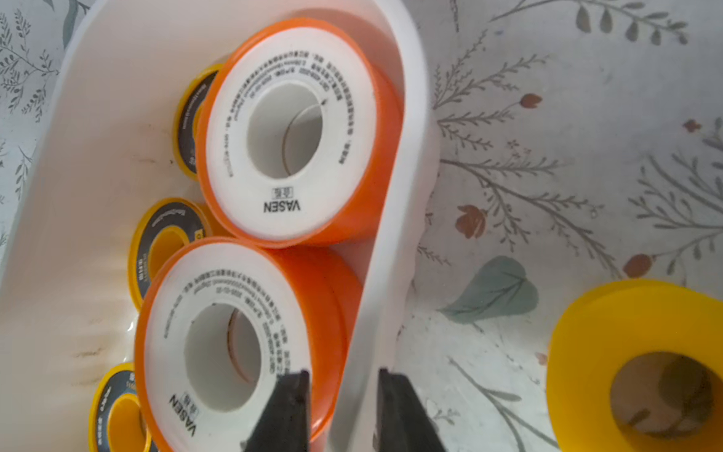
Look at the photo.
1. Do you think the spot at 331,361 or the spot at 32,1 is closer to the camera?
spot at 331,361
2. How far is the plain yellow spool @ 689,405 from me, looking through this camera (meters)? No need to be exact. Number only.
0.13
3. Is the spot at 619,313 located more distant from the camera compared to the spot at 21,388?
no
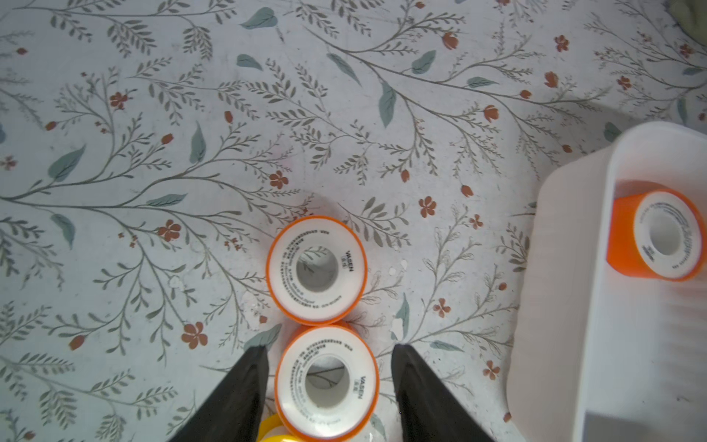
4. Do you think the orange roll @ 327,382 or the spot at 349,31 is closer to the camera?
orange roll @ 327,382
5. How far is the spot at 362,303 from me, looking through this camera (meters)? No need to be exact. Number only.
0.20
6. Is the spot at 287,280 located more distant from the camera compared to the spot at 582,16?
no
